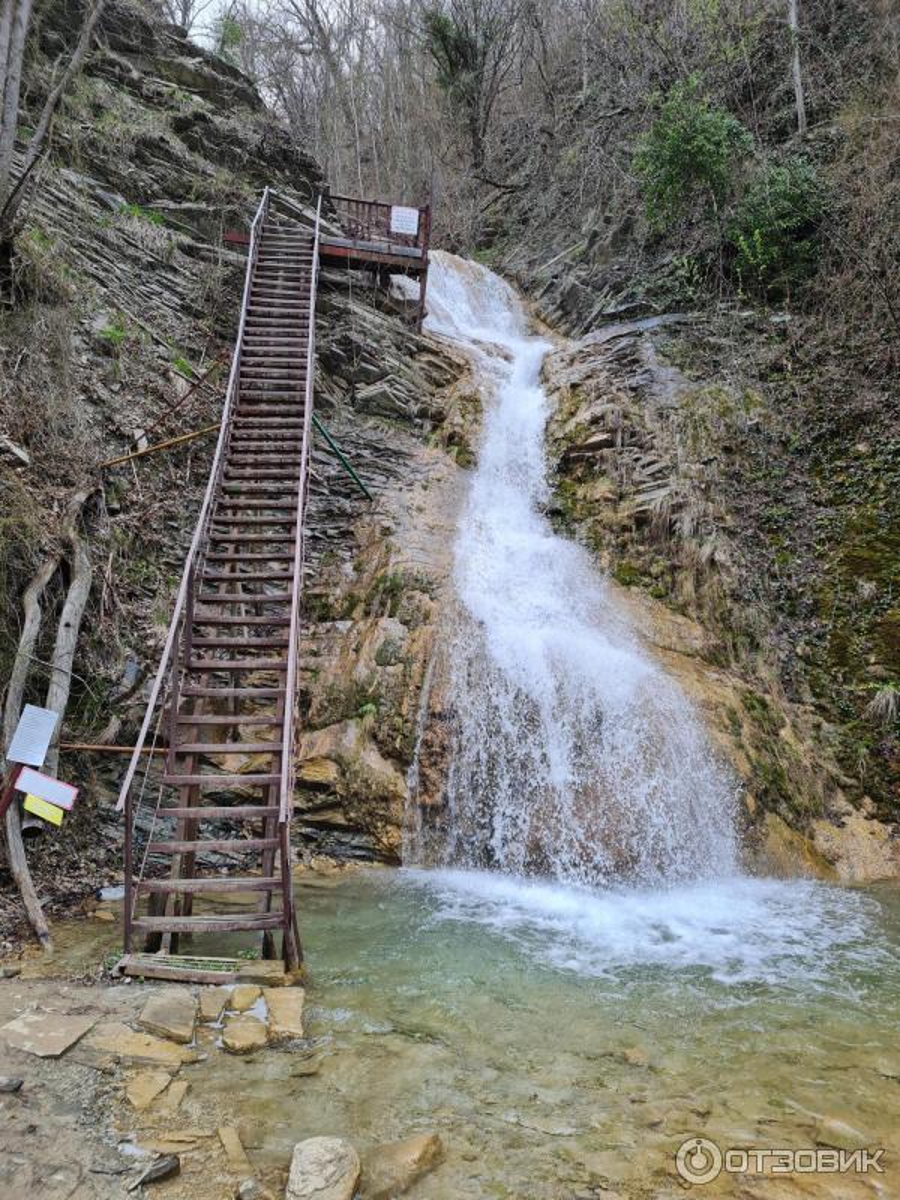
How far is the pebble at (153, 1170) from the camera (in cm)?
280.9
